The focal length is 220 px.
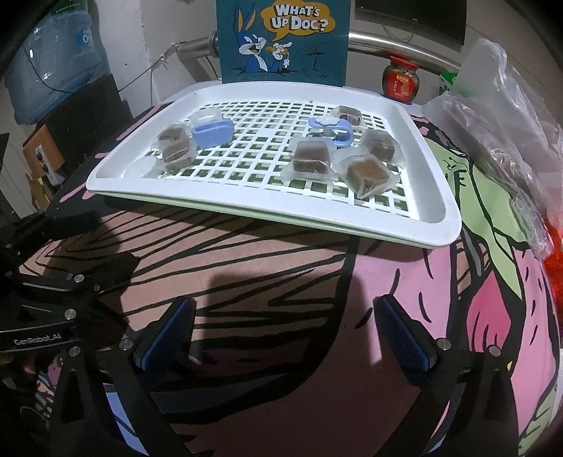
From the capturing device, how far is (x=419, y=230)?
0.098 metres

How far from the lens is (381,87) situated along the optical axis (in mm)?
387

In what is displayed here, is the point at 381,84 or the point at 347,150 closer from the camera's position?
the point at 347,150

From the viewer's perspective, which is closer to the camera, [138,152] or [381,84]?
[138,152]

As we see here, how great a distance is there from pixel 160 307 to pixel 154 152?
0.587ft

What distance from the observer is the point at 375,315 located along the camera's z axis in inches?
4.17

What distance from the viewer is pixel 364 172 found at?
0.138 meters

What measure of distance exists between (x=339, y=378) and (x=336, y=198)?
0.114 m

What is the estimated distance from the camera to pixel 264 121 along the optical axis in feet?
0.762

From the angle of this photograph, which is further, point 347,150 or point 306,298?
point 347,150

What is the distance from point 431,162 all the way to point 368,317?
0.133 meters

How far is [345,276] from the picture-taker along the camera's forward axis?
12.4 cm

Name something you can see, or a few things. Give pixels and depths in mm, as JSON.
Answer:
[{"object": "white tray", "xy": [440, 225], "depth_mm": 100}]

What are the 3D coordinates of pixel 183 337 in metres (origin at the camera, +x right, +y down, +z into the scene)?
(-0.049, 0.050, 0.090)

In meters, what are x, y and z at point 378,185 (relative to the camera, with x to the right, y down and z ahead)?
(0.065, -0.034, 0.135)

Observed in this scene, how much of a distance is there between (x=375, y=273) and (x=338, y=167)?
3.15 inches

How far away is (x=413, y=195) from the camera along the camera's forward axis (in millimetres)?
150

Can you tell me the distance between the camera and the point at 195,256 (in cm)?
13.5
